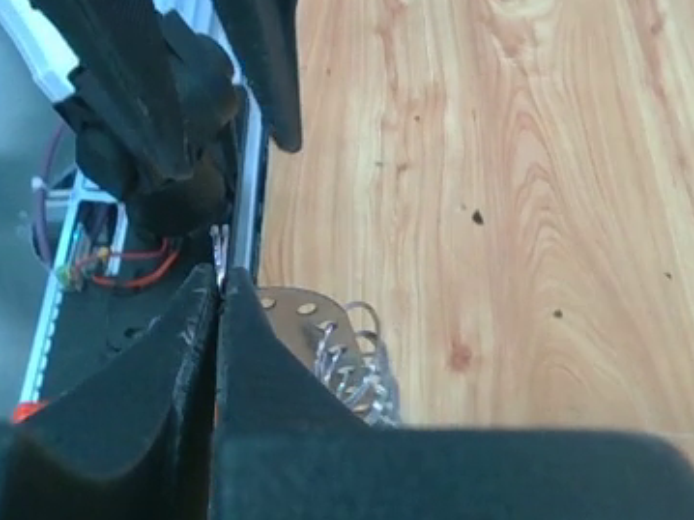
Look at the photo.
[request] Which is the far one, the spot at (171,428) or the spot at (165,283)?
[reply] the spot at (165,283)
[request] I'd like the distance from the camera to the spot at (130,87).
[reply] 0.146 metres
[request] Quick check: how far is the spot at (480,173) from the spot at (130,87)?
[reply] 0.392 metres
